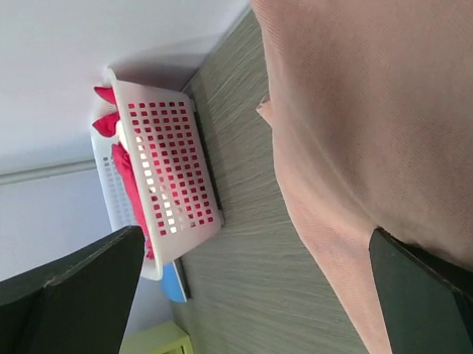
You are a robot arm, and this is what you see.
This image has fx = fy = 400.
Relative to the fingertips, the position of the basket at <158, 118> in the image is higher.
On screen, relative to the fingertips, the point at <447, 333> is lower.
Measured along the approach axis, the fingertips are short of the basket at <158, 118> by 12 inches.
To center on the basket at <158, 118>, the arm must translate left.
